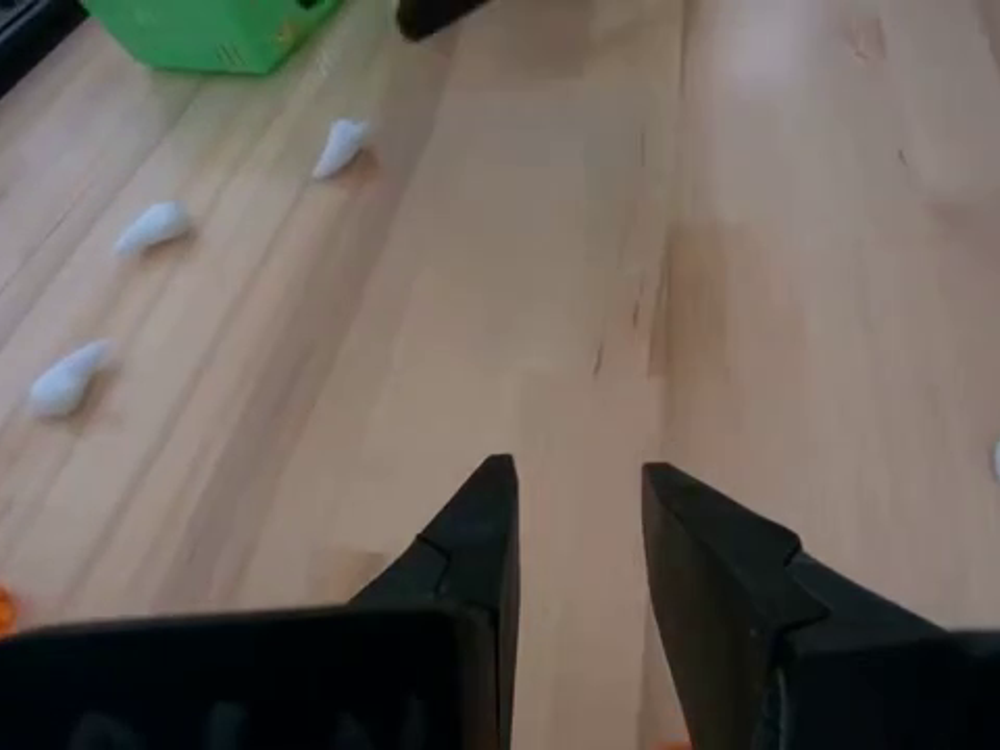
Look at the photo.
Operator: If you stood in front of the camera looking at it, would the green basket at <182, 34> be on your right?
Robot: yes
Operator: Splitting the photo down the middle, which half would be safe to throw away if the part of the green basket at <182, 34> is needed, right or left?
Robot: right
